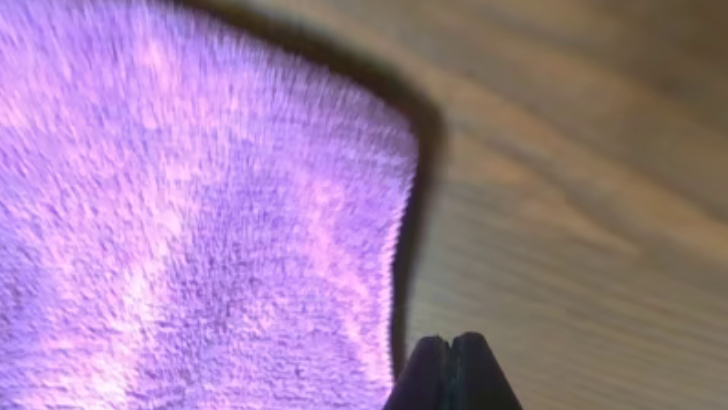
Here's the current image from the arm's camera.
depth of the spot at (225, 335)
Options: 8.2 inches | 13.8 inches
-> 8.2 inches
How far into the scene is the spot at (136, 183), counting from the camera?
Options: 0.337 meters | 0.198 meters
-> 0.198 meters
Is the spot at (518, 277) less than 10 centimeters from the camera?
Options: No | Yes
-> No
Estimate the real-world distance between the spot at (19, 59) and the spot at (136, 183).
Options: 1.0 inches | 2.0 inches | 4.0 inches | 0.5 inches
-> 2.0 inches
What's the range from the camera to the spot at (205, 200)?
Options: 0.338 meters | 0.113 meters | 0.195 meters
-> 0.195 meters
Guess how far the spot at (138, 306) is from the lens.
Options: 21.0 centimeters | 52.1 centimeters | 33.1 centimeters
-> 21.0 centimeters
